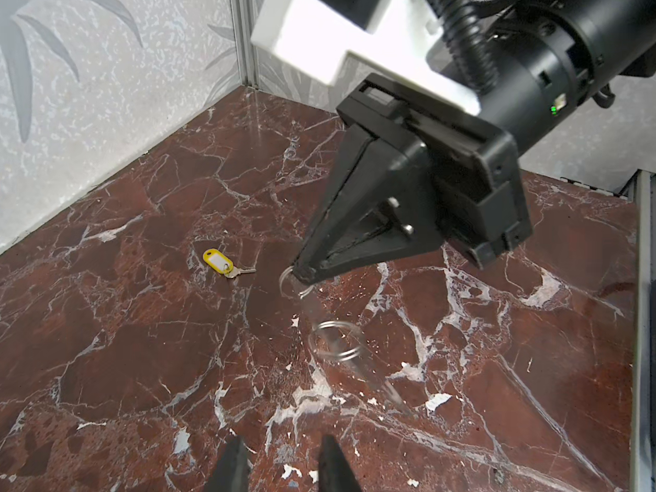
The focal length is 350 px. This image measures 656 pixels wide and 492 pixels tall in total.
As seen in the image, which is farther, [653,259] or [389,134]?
[653,259]

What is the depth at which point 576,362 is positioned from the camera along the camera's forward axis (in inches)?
15.40

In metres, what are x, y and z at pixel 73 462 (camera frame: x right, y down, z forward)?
(-0.230, 0.184, 0.286)

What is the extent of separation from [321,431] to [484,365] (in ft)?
0.584

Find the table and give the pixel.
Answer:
[107, 376]

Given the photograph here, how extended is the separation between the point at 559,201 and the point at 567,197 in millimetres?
16

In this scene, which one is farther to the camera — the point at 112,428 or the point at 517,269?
the point at 517,269

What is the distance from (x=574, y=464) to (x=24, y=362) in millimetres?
538

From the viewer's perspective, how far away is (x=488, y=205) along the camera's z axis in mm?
157

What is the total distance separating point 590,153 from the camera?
620 millimetres

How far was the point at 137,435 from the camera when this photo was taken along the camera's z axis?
306 millimetres

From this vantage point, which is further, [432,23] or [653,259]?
[653,259]

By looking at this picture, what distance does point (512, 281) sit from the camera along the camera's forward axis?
1.485ft

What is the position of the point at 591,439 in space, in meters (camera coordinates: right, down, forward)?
(0.230, 0.161, 0.344)

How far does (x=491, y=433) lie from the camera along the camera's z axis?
339 millimetres

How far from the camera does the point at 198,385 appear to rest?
34.0cm

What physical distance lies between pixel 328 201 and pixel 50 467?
337 millimetres

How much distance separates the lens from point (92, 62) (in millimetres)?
499

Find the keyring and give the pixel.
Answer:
[337, 342]
